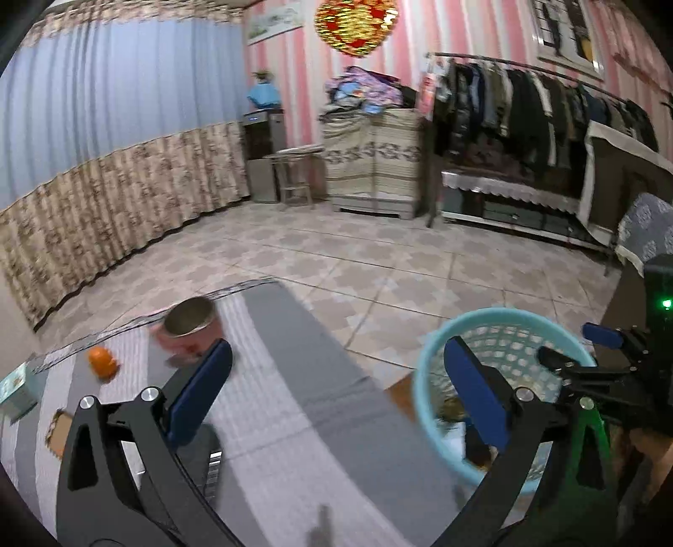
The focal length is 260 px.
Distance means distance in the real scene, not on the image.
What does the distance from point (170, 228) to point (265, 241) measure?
1.175 meters

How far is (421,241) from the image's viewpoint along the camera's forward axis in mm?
1624

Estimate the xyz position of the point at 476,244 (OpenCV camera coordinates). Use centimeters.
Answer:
(92.4, -15.3, 153.4)

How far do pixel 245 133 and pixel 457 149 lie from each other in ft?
6.960

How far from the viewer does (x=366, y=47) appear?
1.712 m

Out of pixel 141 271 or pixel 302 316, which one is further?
pixel 141 271

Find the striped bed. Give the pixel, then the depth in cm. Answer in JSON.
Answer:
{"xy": [269, 404], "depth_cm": 23.1}

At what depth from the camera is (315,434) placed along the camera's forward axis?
0.201m

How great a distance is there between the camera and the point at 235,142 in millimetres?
2469

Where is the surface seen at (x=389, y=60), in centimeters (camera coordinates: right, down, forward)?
(46.5, -182.3, 171.1)

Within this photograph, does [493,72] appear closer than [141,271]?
Yes

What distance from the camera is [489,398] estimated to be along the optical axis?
0.215ft

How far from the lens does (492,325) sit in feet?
0.983

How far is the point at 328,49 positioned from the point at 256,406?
2.767m

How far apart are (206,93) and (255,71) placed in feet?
2.200

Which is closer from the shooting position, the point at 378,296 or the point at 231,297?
the point at 231,297

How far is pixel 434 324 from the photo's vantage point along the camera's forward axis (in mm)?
969

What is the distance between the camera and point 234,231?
2.016m
